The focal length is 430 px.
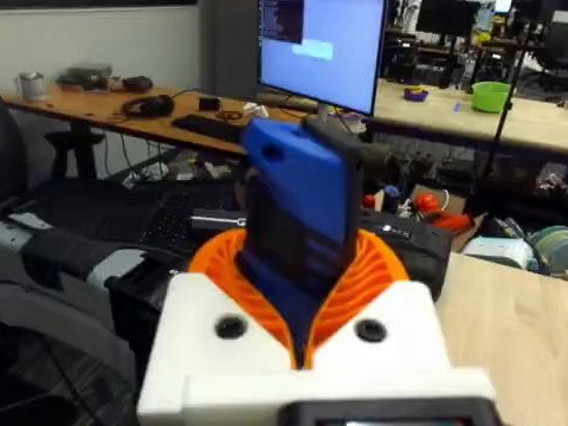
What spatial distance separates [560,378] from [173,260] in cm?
53.7

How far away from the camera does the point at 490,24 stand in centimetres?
496.5

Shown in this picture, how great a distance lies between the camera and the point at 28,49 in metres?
2.105

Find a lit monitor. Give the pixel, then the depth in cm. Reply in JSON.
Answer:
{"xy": [322, 53], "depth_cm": 151.8}

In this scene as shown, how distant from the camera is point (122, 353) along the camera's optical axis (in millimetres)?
403

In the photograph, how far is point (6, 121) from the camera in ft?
5.710

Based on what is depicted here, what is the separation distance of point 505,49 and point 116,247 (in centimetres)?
403.7

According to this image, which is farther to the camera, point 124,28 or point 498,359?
point 124,28

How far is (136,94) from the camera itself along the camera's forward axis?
7.004 ft

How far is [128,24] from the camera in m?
2.680

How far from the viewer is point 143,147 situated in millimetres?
3154

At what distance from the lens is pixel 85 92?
6.753 ft

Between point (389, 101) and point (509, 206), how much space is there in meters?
0.895

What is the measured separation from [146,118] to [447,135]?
1.411 m

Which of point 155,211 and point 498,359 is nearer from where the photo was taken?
point 498,359

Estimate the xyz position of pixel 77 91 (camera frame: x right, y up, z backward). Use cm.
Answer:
(-98.9, 58.2, -206.9)

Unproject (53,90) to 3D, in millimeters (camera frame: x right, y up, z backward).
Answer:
(-1098, 586, -2061)
